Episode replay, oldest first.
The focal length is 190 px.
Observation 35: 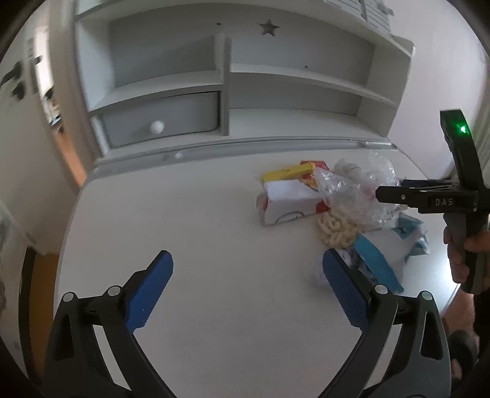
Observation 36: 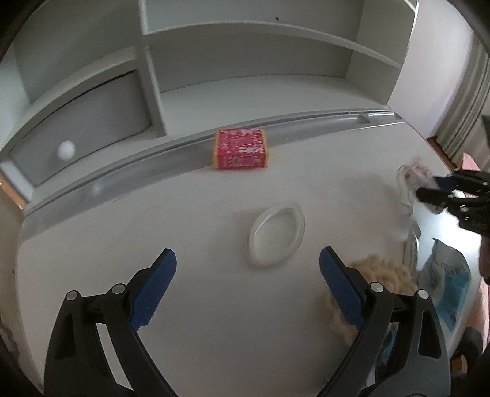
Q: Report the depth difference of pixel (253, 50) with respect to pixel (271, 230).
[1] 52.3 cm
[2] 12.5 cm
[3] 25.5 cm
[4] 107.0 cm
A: [2] 12.5 cm
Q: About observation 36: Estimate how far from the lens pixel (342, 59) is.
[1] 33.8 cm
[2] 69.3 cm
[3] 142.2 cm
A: [1] 33.8 cm
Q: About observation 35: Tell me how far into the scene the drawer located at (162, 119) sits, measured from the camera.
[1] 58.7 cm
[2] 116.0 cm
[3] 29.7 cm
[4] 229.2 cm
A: [3] 29.7 cm
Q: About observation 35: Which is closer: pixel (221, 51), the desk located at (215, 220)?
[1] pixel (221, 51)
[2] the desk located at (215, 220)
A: [2] the desk located at (215, 220)
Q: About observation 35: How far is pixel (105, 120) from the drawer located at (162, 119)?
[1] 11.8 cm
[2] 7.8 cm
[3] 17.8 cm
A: [1] 11.8 cm
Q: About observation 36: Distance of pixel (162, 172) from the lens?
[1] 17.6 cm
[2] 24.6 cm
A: [1] 17.6 cm
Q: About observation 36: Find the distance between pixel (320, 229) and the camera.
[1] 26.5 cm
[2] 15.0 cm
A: [2] 15.0 cm
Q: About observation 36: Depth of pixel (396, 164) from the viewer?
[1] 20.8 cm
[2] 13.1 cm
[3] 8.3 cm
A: [1] 20.8 cm
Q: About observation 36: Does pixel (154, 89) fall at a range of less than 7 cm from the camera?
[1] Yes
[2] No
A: [2] No
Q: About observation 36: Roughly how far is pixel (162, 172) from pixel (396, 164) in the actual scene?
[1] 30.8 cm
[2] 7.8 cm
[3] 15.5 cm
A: [1] 30.8 cm
